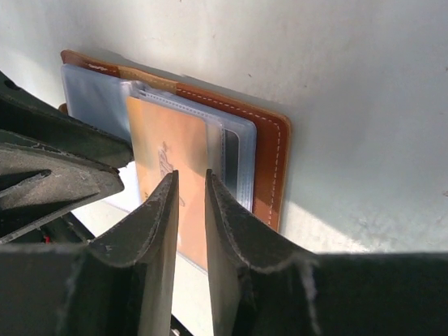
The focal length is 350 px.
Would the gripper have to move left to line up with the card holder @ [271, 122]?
no
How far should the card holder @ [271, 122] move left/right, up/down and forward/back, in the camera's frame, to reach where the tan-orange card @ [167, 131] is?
41mm left, 2mm down and 38mm forward
